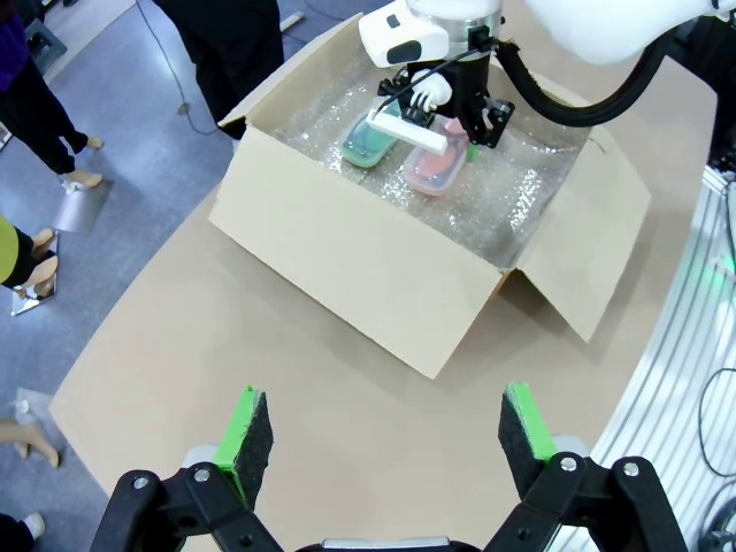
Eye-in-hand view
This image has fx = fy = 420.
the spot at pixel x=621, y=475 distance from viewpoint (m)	0.083
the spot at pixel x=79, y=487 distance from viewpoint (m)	1.220
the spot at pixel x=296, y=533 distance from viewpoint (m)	0.398
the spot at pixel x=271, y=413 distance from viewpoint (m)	0.445
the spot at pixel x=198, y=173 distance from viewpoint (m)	1.649
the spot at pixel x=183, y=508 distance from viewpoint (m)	0.086
